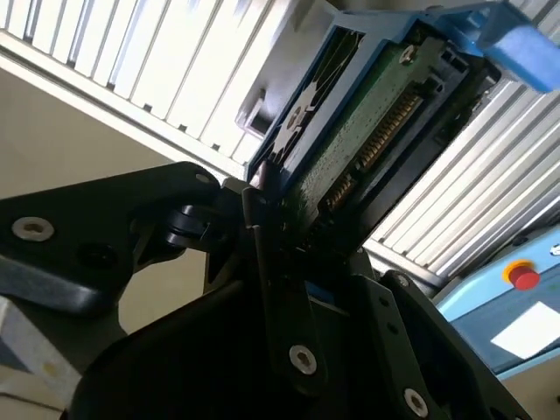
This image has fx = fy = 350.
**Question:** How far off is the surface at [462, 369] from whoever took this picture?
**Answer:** 0.088 metres

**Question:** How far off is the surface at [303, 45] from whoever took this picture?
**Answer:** 0.321 metres

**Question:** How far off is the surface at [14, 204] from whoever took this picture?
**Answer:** 0.071 metres

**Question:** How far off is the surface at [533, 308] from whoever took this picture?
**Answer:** 0.455 metres

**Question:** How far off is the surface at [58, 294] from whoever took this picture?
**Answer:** 0.063 metres

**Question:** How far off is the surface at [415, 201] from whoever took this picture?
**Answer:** 0.413 metres

